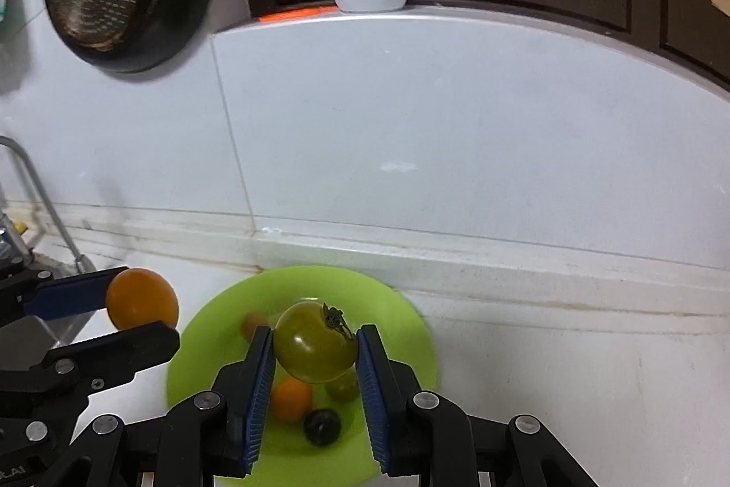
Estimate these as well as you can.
1. If the arm picks up the tap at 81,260 and sets it down on the green tomato-like fruit at 314,346, is its sideways motion in the image rightward?
yes
2. If I want a cropped picture showing the green tomato-like fruit at 314,346 without the tap, should I cut from the right or left side?
left
3. Consider two claims. First: the tap is farther from the lens than the smooth orange fruit at 140,295. Second: the smooth orange fruit at 140,295 is farther from the lens than the tap. Which one is correct, the second claim or the first claim?
the first claim
4. If this photo were cropped to just its left half, would most of the smooth orange fruit at 140,295 survive the crop?
yes
